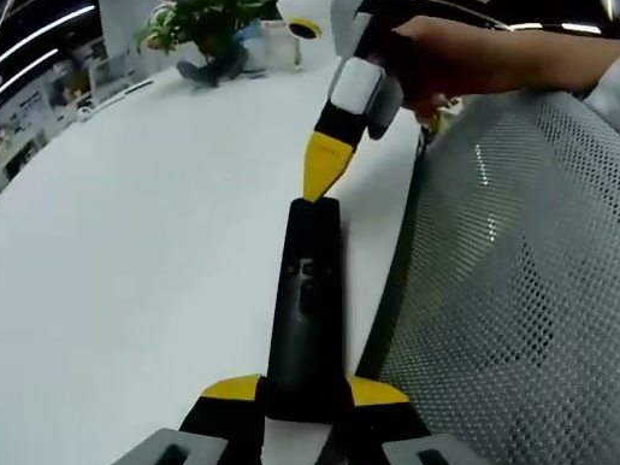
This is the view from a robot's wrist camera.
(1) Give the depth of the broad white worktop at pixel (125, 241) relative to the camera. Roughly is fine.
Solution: 19 centimetres
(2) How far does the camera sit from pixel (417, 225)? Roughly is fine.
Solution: 19 centimetres
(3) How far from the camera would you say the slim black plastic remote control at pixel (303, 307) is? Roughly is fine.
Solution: 12 centimetres
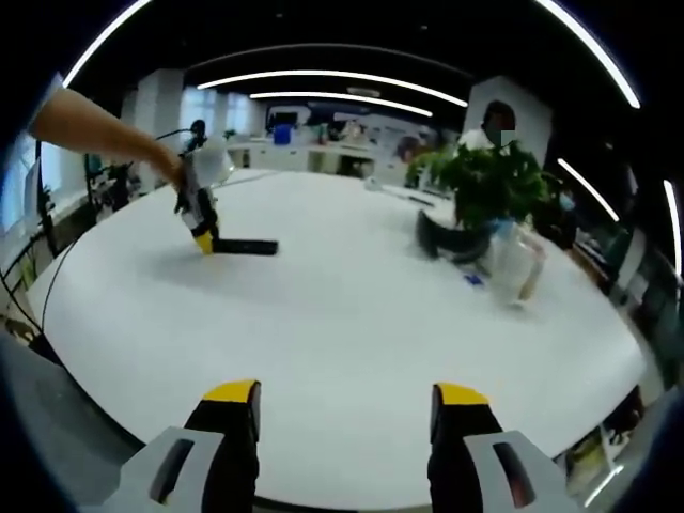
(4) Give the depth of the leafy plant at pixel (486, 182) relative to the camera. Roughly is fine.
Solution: 40 centimetres
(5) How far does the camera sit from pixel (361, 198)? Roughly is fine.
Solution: 76 centimetres
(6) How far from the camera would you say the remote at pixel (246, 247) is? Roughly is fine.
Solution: 39 centimetres
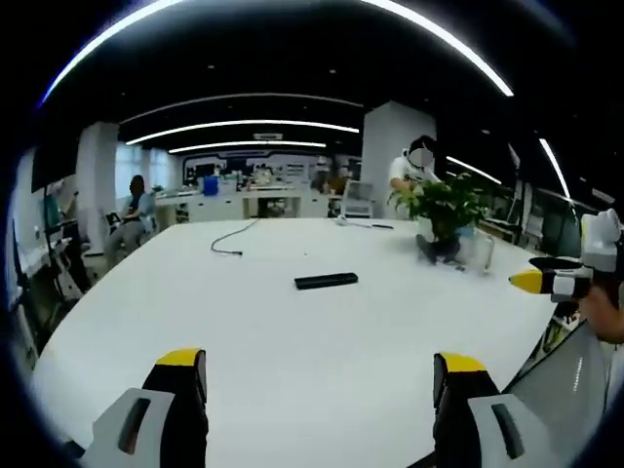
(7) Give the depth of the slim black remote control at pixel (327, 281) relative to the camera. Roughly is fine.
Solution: 47 centimetres
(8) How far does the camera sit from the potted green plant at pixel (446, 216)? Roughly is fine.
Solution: 65 centimetres
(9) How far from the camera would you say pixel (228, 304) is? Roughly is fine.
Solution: 37 centimetres
